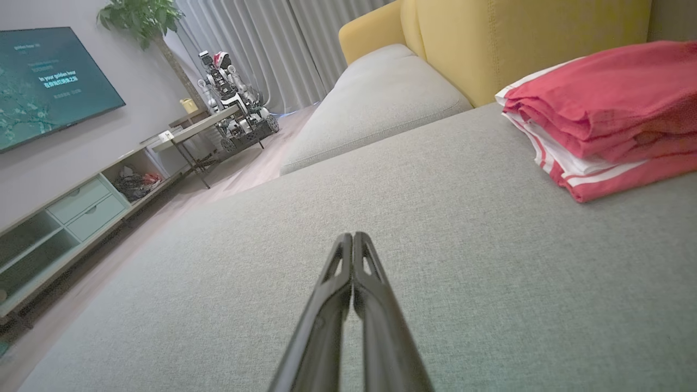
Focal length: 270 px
The actual distance between the garment at (x=604, y=117) and the low cabinet at (x=66, y=217) is close to 255.6 centimetres.
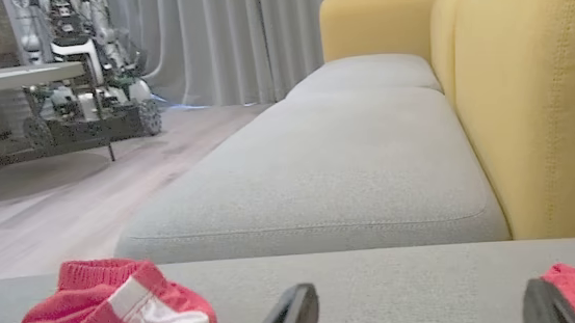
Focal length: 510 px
The actual distance between the spot at (x=80, y=159) and the spot at (x=306, y=12) is close to 185.9 centimetres.
